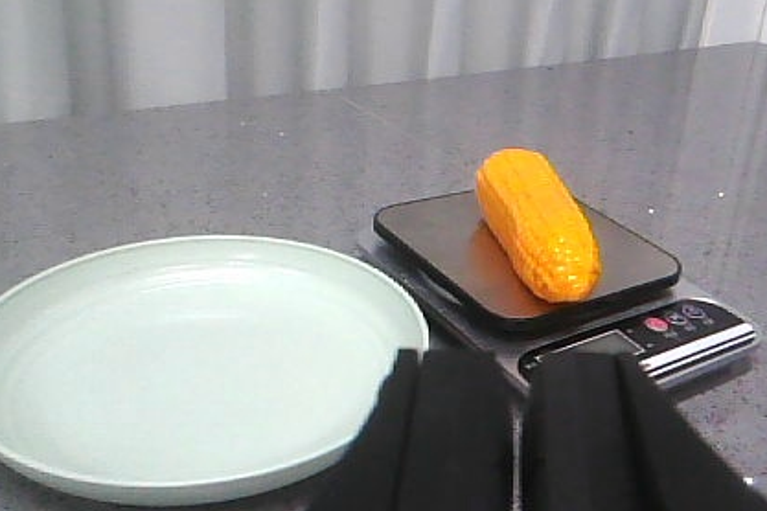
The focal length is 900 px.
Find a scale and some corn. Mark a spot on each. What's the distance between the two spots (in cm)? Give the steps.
Scale: pixel (435, 245), depth ≈ 49.2 cm
Corn: pixel (532, 214), depth ≈ 46.4 cm
Gap in the image plane ≈ 5.6 cm
Depth gap = 49.2 - 46.4 = 2.8 cm
Straight-line distance = √(gap in the image plane² + depth gap²) = √(5.6² + 2.8²) = 6.3 cm
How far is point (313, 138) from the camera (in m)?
0.719
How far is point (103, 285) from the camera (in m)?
0.454
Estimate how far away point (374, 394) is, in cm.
40.3
